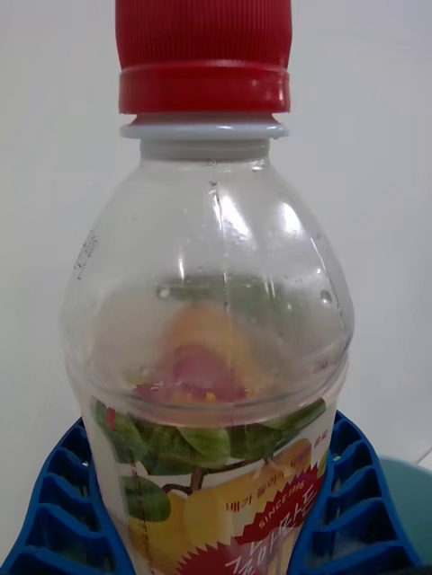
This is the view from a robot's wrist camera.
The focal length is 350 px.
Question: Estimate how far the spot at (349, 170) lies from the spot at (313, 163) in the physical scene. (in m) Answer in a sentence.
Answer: The spot at (313, 163) and the spot at (349, 170) are 0.056m apart.

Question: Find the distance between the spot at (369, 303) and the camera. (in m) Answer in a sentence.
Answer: From where the picture was taken, the spot at (369, 303) is about 0.456m away.

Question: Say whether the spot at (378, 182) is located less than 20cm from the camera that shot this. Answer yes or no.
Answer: No

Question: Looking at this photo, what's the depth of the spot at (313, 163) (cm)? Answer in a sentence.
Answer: The distance from the camera to the spot at (313, 163) is 36.7cm.

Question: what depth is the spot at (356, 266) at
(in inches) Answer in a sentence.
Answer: From the viewpoint of this photo, the spot at (356, 266) is 16.8in away.

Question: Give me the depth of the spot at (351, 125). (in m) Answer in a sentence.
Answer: The spot at (351, 125) appears at a camera distance of 0.387m.

